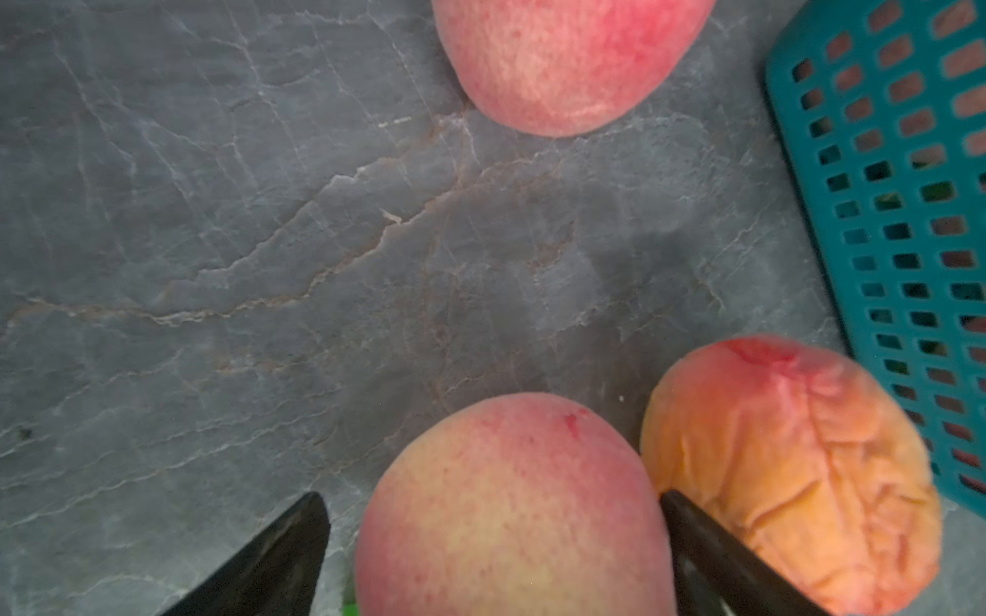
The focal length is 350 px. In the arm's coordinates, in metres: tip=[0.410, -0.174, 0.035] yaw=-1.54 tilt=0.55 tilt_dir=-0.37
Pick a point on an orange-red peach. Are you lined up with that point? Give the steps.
Orange-red peach: at (515, 520)
Where the gripper would land: (490, 506)
Error right in the picture ~ -0.003 m
Error up in the picture ~ 0.013 m, after correcting for the viewing angle (in raw pixels, the point is below the landing spot)
Picture right, in the arm's axes = (cos(yaw), sin(yaw)) = (cos(-1.54), sin(-1.54)) = (0.031, -1.000)
Picture up, in the arm's axes = (-sin(yaw), cos(yaw)) = (1.000, 0.031)
Move = error right * picture right + error up * picture up = -0.003 * (0.031, -1.000) + 0.013 * (1.000, 0.031) = (0.013, 0.003) m
Target = tip + move = (0.410, -0.174) + (0.013, 0.003) = (0.423, -0.171) m
Length of the move = sqrt(0.013**2 + 0.003**2) = 0.013 m
Lined up (within 0.02 m)? 0.013 < 0.02, so yes
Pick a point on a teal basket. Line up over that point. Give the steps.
Teal basket: at (874, 67)
Where the gripper would land: (490, 506)
Error right in the picture ~ 0.123 m
Error up in the picture ~ 0.123 m
Picture right, in the arm's axes = (cos(yaw), sin(yaw)) = (cos(-1.54), sin(-1.54)) = (0.031, -1.000)
Picture up, in the arm's axes = (-sin(yaw), cos(yaw)) = (1.000, 0.031)
Move = error right * picture right + error up * picture up = 0.123 * (0.031, -1.000) + 0.123 * (1.000, 0.031) = (0.127, -0.119) m
Target = tip + move = (0.410, -0.174) + (0.127, -0.119) = (0.537, -0.293) m
Length of the move = sqrt(0.127**2 + (-0.119)**2) = 0.174 m
Lined up before the move (within 0.02 m)? 0.174 >= 0.02, so no
